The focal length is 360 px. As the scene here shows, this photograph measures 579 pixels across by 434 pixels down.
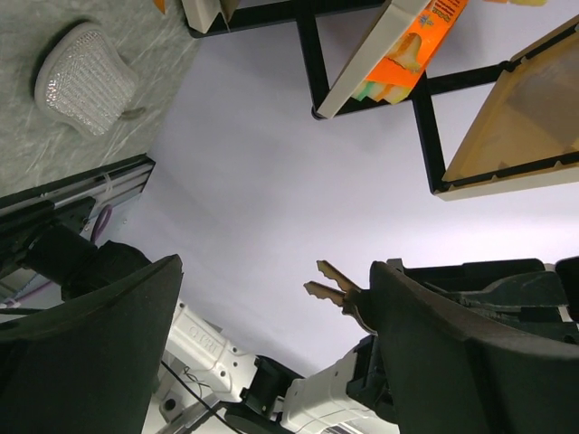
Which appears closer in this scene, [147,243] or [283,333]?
[147,243]

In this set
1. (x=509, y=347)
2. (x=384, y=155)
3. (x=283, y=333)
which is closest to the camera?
(x=509, y=347)

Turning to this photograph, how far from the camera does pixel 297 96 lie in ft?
2.060

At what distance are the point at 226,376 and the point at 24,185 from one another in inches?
12.87

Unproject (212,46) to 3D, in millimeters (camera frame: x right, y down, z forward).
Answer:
(-132, -299, 608)

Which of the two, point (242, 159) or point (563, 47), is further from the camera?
point (242, 159)

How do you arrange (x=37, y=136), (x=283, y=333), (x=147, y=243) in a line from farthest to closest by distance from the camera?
(x=283, y=333) > (x=147, y=243) > (x=37, y=136)

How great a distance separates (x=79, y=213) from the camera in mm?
497

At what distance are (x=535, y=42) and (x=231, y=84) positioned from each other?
0.466 metres

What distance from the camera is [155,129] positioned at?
60.5 cm

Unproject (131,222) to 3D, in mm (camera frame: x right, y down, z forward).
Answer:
(-331, 8, 745)

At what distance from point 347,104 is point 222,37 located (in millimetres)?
269

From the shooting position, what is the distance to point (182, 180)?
702 mm

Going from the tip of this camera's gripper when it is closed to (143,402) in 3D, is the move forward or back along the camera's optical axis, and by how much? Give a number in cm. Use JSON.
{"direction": "back", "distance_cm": 3.9}

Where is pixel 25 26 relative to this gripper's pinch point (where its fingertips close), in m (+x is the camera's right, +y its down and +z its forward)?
(-0.185, -0.158, 0.106)

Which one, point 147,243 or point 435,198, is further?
point 147,243

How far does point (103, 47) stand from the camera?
322 millimetres

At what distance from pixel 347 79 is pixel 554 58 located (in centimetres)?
29.1

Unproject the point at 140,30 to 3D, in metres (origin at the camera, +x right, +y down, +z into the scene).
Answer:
(-0.163, -0.209, 0.387)

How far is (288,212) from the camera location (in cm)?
70.9

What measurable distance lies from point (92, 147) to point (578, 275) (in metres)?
0.503

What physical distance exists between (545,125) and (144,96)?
0.491 m

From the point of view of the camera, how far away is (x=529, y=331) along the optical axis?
18.3 cm

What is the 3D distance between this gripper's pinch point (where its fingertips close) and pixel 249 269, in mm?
626

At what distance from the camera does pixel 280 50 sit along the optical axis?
603mm

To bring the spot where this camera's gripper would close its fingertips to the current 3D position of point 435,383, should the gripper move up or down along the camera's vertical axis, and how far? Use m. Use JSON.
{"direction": "down", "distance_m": 0.019}

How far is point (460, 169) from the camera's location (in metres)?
0.469
